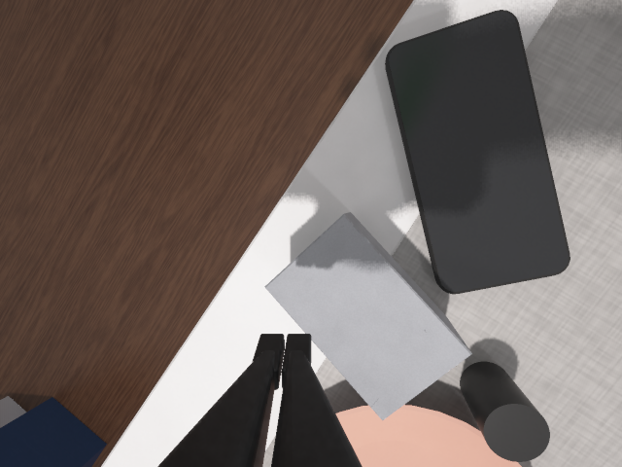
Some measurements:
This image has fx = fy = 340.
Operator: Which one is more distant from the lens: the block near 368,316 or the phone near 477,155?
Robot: the phone
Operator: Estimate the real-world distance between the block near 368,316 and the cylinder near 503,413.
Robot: 8.5 cm
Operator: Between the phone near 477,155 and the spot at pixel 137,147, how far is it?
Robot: 116.2 cm
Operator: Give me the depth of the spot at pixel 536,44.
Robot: 19.7 cm
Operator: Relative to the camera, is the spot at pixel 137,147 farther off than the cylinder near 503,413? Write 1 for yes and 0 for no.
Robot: 1
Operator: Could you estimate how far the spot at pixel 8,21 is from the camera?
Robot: 116.3 cm
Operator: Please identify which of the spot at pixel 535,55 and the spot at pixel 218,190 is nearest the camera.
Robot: the spot at pixel 535,55
